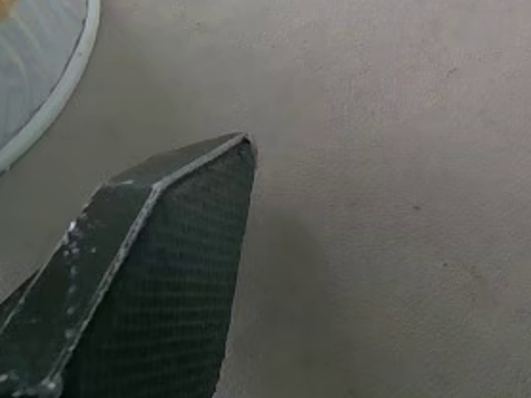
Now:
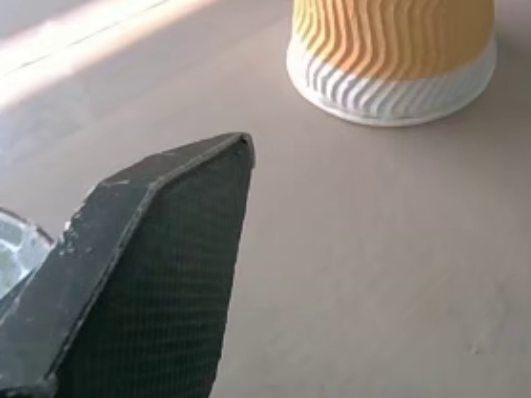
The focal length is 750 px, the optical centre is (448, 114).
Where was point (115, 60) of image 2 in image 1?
out of view
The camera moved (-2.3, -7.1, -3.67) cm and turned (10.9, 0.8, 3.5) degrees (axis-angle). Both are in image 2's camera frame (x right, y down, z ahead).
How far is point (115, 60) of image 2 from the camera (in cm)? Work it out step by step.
Same point in image 1: out of view, so can't triangulate
Depth by eye: about 27.1 cm
